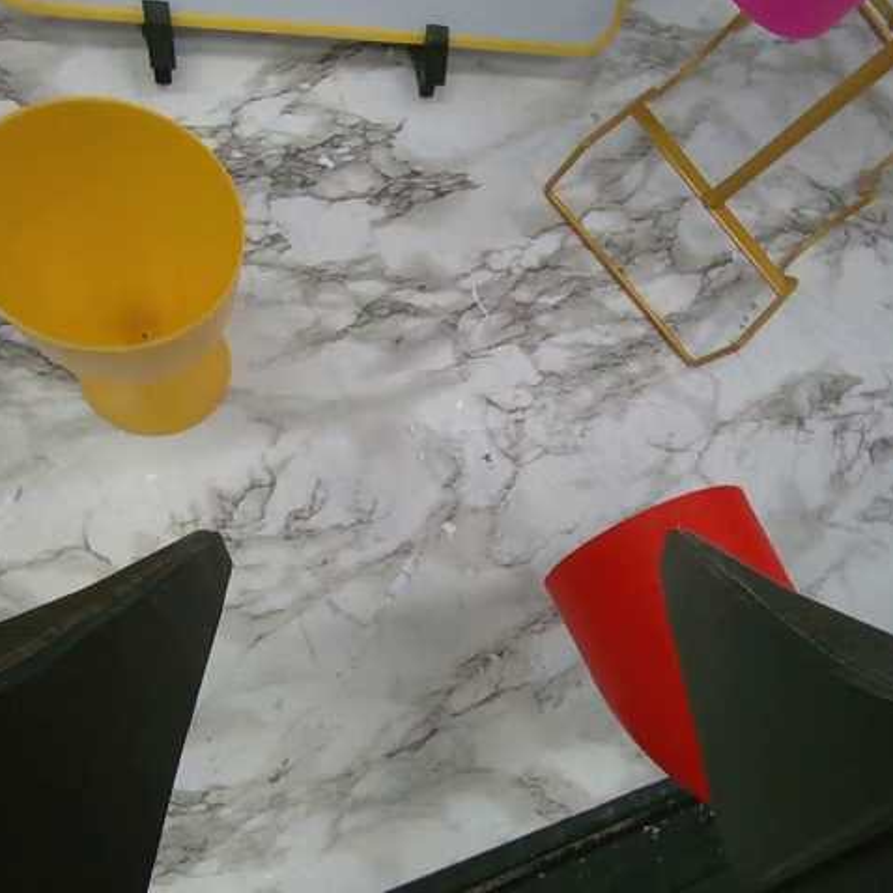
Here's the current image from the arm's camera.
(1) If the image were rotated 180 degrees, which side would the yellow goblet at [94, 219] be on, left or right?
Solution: right
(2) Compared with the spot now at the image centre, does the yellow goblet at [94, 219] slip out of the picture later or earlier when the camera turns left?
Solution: later
